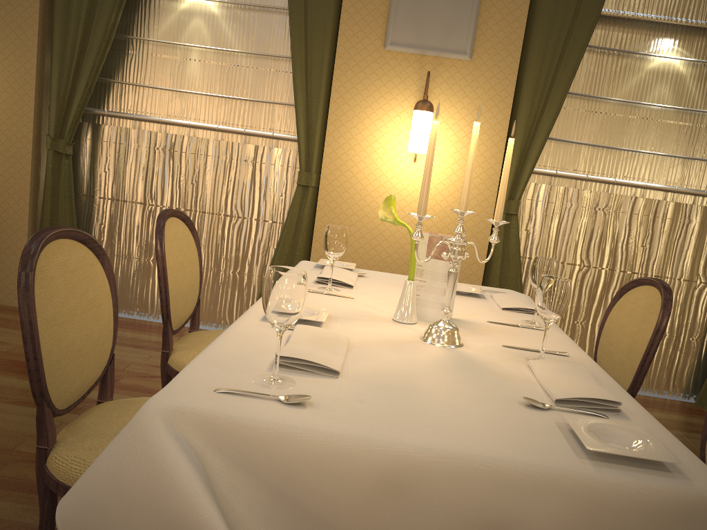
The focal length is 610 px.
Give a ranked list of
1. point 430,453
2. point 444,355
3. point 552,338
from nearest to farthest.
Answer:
point 430,453
point 444,355
point 552,338

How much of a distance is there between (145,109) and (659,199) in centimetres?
337

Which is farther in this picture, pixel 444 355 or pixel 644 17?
pixel 644 17

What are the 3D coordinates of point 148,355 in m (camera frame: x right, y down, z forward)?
(-1.16, 0.51, 3.47)

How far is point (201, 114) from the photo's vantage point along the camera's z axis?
4.00 meters

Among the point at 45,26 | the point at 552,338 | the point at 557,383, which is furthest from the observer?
the point at 45,26

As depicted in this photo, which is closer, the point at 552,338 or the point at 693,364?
the point at 552,338

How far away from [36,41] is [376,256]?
248cm

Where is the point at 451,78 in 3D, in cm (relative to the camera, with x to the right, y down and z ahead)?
(58, -111, 364)

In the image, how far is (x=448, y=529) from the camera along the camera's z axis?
102 centimetres

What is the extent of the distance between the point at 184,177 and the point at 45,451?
2809mm

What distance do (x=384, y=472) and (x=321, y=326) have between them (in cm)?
70

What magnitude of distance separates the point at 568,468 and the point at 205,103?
11.6 feet

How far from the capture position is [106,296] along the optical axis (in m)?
1.69

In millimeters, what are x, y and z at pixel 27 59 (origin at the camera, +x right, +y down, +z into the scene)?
(-2020, -1272, 3791)

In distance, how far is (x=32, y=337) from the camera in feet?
4.37

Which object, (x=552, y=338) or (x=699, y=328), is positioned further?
(x=699, y=328)

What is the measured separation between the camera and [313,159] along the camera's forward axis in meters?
3.78

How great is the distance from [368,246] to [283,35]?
1.45m

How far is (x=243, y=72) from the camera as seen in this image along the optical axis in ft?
12.9

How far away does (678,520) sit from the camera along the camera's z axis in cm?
101

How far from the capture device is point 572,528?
1.01 m

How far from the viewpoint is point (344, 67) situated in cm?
367
